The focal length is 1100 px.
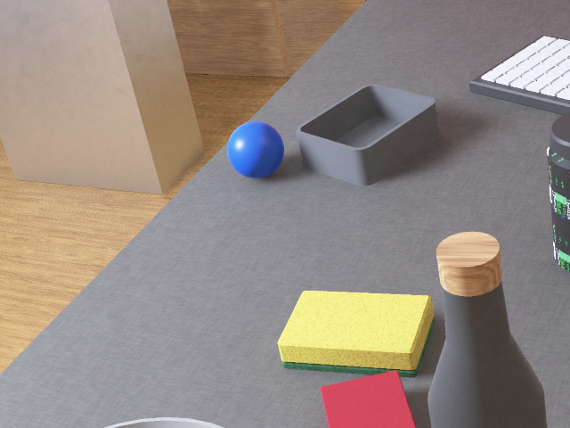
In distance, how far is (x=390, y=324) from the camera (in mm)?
825

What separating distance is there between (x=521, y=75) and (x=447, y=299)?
67.3 cm

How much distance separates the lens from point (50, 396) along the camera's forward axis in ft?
2.852

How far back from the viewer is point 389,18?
1.400 m

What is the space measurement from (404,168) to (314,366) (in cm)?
30.1

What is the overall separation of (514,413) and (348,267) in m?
0.403

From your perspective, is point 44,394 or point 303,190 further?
point 303,190

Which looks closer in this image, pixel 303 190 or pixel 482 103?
pixel 303 190

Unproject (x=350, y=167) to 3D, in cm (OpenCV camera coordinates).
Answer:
(6.3, -4.5, 105.4)

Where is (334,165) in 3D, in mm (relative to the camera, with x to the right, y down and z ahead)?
(48, -47, 1071)

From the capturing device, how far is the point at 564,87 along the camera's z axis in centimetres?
112.0

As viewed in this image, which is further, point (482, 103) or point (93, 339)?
point (482, 103)

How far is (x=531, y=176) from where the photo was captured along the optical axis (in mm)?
1015

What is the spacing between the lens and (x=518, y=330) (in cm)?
83.3

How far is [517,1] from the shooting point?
1.370 meters

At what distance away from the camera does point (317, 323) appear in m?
0.843

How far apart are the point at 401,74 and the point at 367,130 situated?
0.137m

